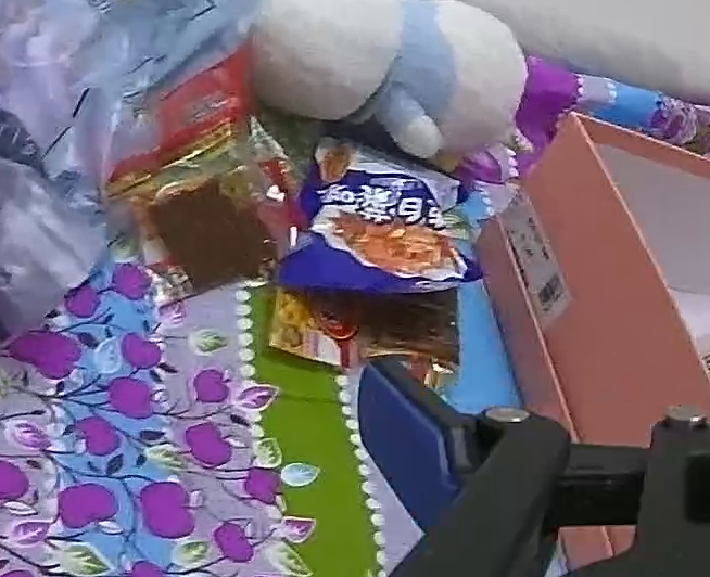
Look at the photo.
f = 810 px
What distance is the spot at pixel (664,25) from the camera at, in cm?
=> 85.2 cm
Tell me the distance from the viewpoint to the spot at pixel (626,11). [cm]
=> 81.8 cm
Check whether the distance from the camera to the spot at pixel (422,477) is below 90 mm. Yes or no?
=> no
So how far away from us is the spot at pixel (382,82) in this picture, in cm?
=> 50.6 cm
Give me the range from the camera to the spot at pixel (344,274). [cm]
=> 42.4 cm
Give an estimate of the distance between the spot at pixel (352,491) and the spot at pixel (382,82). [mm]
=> 262 mm
